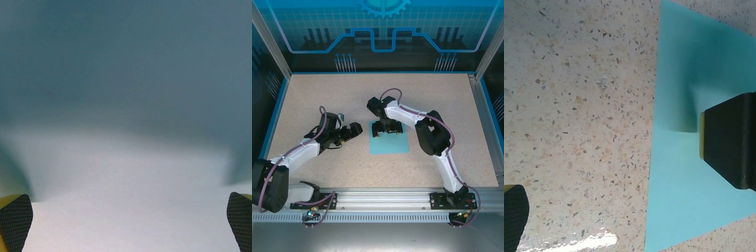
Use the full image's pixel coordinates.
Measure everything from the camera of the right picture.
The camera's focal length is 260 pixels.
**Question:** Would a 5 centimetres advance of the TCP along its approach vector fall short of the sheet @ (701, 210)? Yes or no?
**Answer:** yes

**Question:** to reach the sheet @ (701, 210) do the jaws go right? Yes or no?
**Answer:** yes

